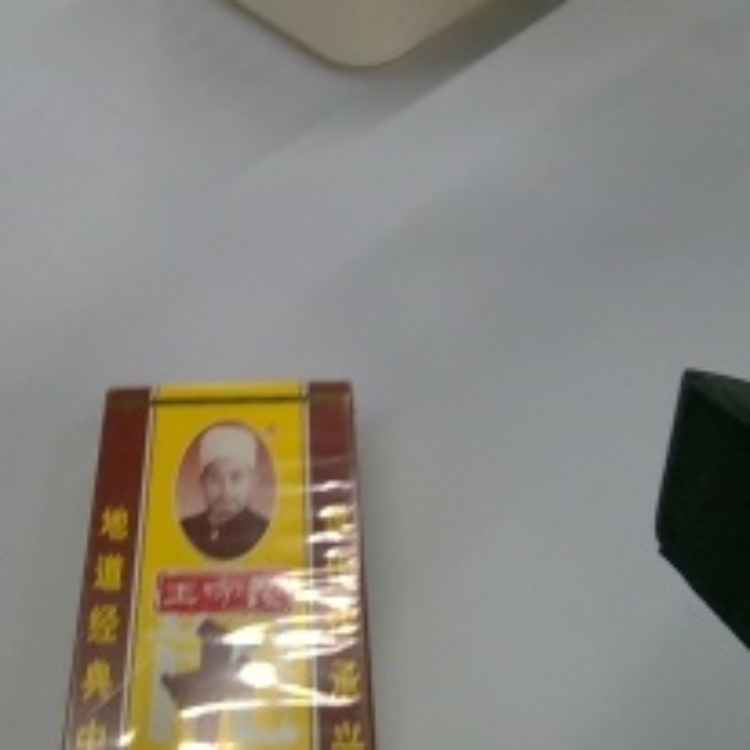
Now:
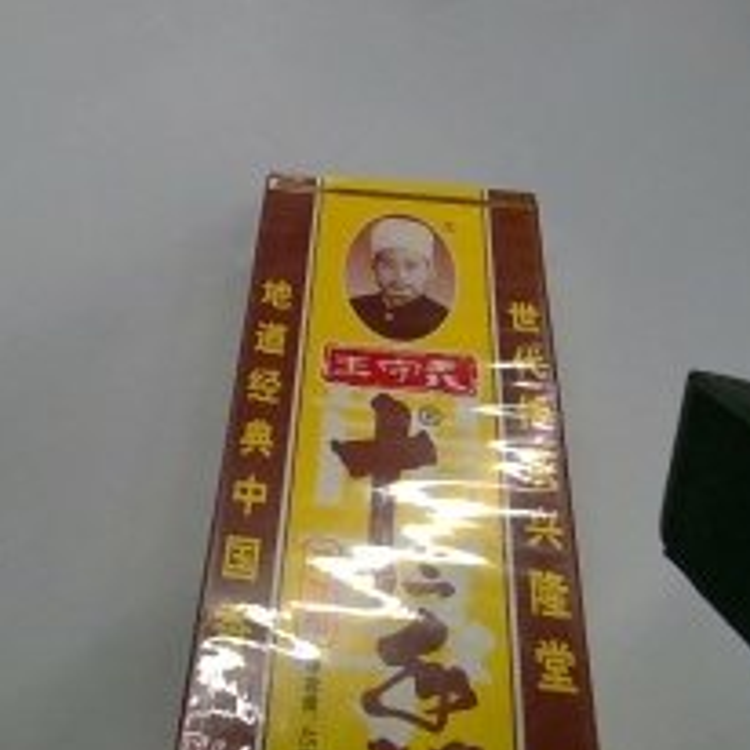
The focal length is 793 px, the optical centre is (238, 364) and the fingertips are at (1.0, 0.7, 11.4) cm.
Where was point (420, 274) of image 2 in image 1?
[243, 485]
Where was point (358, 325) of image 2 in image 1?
[187, 548]
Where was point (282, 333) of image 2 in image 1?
[119, 565]
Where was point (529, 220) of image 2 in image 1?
[345, 412]
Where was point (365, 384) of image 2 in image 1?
[192, 611]
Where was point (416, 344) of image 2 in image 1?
[238, 561]
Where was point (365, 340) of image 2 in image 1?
[193, 563]
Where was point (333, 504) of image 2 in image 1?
[162, 740]
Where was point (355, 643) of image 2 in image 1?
out of view
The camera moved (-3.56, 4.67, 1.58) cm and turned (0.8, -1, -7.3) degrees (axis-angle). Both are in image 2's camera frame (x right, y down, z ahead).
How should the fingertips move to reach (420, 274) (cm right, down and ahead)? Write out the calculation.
In image 1: (243, 485)
Lens distortion: small
Without the rotation = (243, 485) rotated by (-0.8, 1, 7.3) degrees = (241, 497)
Parallax in y = 497 − 274 = 223 px
Pixels from centre = 497 − 364 = 133 px
Depth = (focal length × move down − pixels from centre × move ahead) ÷ parallax = (793 × 4.67 − 133 × 1.58) ÷ 223 = (3703.31 − 210.14) ÷ 223 = 3493.17 ÷ 223 = 15.7 cm
Right of the camera = (x − centre x) × depth ÷ focal length = (420 − 238) × 15.7 ÷ 793 = 3.6 cm
Down from the camera = (y − centre y) × depth ÷ focal length = (274 − 364) × 15.7 ÷ 793 = -1.8 cm
Offset = (right, down, depth) − fingertips = (3.6, -1.8, 15.7) − (1.0, 0.7, 11.4) = (2.6, -2.5, 4.3) cm
Would closing now pinch that exact spot? no
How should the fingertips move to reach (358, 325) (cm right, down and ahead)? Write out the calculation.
In image 1: (187, 548)
Lens distortion: small
Without the rotation = (187, 548) rotated by (-0.8, 1, 7.3) degrees = (177, 552)
Parallax in y = 552 − 325 = 227 px
Pixels from centre = 552 − 364 = 188 px
Depth = (focal length × move down − pixels from centre × move ahead) ÷ parallax = (793 × 4.67 − 188 × 1.58) ÷ 227 = (3703.31 − 297.04) ÷ 227 = 3406.27 ÷ 227 = 15.0 cm
Right of the camera = (x − centre x) × depth ÷ focal length = (358 − 238) × 15.0 ÷ 793 = 2.3 cm
Down from the camera = (y − centre y) × depth ÷ focal length = (325 − 364) × 15.0 ÷ 793 = -0.7 cm
Offset = (right, down, depth) − fingertips = (2.3, -0.7, 15.0) − (1.0, 0.7, 11.4) = (1.3, -1.4, 3.6) cm
Would closing now pinch that exact spot? no
